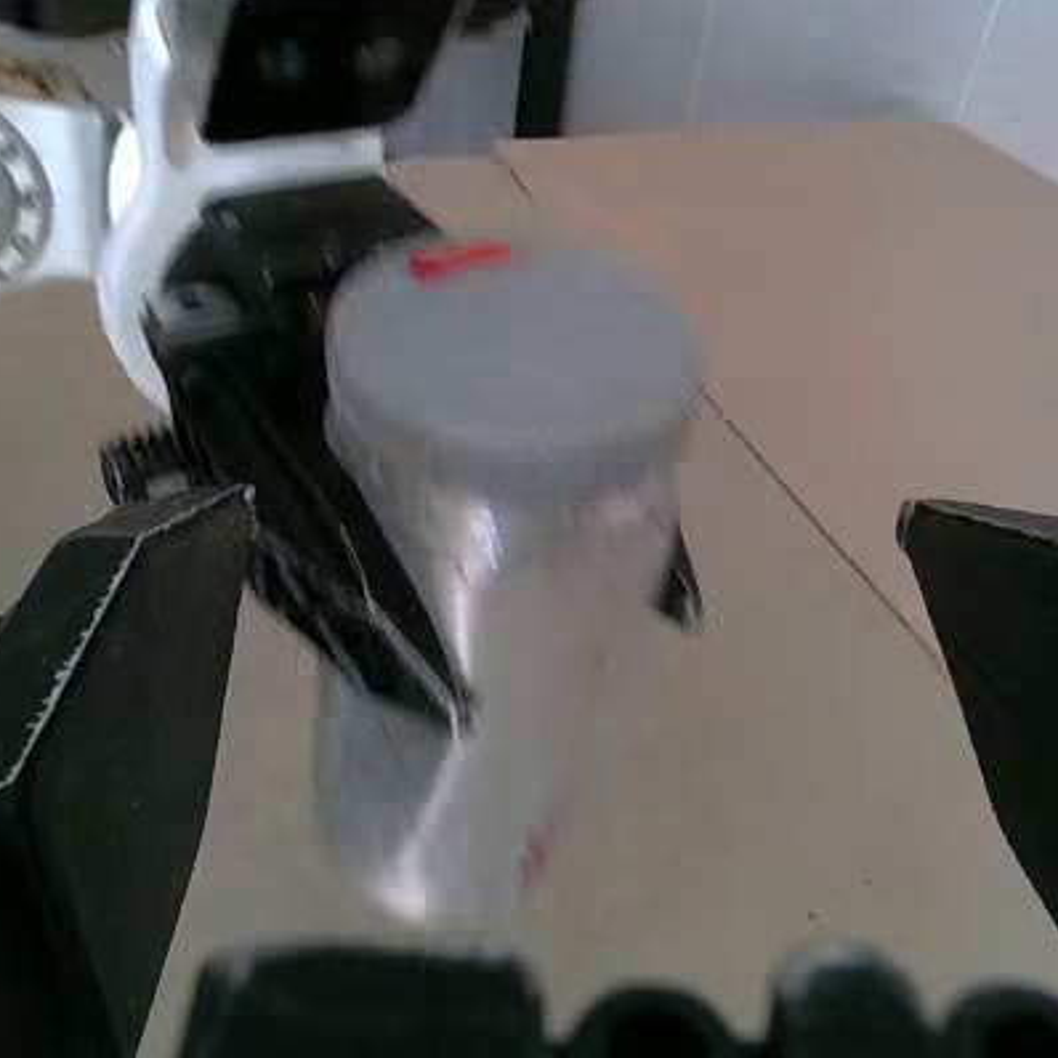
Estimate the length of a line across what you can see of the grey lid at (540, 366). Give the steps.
True size ≈ 4.7 cm
Edges: (331, 332), (698, 393)
Size in pixels = √((698 - 331)² + (393 - 332)²) = 372 px
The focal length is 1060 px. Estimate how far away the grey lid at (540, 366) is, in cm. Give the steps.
Depth = focal length · true size / size in pixels = 1060 · 4.7 / 372 = 13.4 cm
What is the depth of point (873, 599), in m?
0.386
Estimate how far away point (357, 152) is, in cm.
20.7
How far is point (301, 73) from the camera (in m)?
0.168
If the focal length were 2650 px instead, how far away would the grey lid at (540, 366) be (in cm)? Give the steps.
Depth = focal length · true size / size in pixels = 2650 · 4.7 / 372 = 33.5 cm
